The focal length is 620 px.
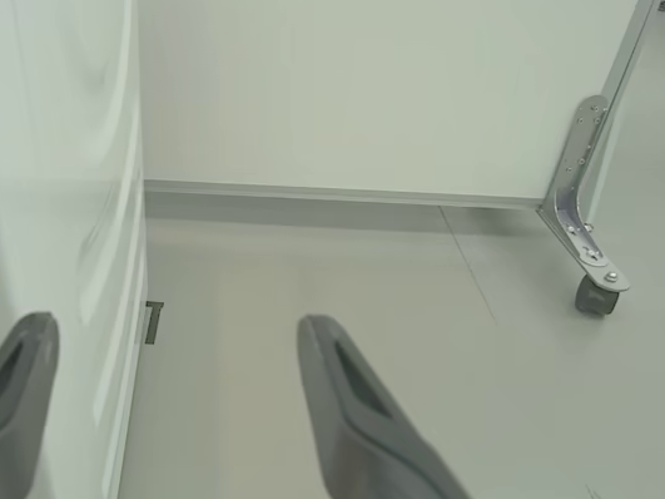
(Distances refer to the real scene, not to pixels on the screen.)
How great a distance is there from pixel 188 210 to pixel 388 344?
0.415m

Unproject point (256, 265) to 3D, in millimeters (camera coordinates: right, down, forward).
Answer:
(-109, 19, 891)

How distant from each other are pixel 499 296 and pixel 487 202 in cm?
14.8

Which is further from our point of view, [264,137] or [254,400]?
[264,137]

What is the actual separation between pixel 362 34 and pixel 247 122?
174 mm

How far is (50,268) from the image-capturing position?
27.3 centimetres

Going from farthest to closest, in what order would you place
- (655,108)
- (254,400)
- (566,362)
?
(655,108), (566,362), (254,400)

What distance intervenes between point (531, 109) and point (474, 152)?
82 mm

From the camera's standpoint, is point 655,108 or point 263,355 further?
point 655,108

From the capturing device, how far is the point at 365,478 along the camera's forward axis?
0.087 meters

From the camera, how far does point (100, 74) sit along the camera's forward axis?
0.404m

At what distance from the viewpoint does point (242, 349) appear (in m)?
0.734

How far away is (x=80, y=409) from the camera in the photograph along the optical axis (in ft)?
1.145

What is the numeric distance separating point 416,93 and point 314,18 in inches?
6.54

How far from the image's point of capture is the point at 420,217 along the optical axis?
106.4cm

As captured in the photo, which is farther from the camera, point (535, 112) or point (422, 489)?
point (535, 112)

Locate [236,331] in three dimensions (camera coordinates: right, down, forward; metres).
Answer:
(-0.117, 0.099, 0.758)

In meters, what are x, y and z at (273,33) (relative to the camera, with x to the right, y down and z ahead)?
(-0.076, -0.268, 0.798)

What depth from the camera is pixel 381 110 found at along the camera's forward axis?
0.873 metres

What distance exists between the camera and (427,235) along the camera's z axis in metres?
1.024

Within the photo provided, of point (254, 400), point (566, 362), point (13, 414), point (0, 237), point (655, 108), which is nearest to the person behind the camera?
point (13, 414)

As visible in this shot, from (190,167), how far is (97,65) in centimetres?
48.0

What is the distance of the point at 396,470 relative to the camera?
8.4cm
